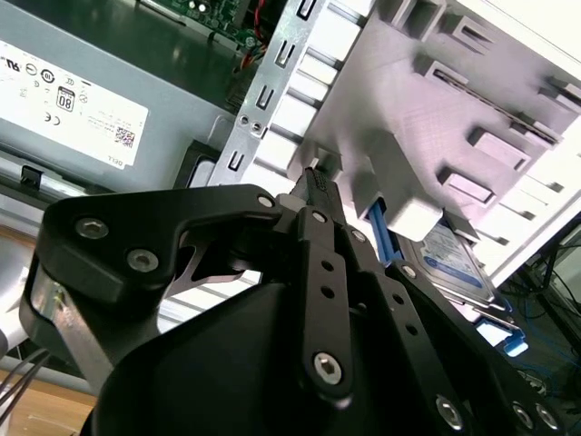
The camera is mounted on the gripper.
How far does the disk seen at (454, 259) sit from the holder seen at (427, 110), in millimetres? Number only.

139

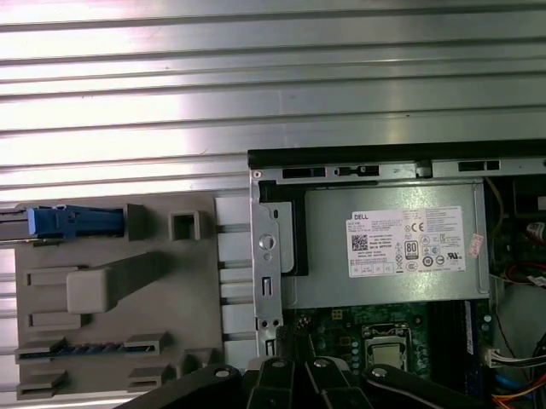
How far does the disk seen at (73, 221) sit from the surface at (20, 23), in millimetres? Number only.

288

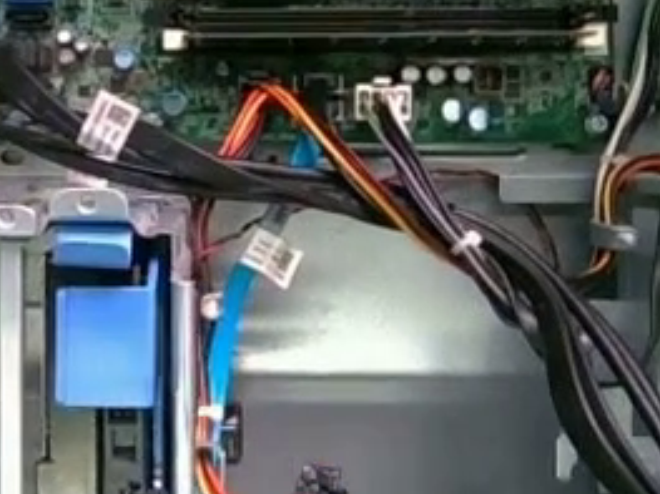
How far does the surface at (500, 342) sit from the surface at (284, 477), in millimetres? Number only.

94

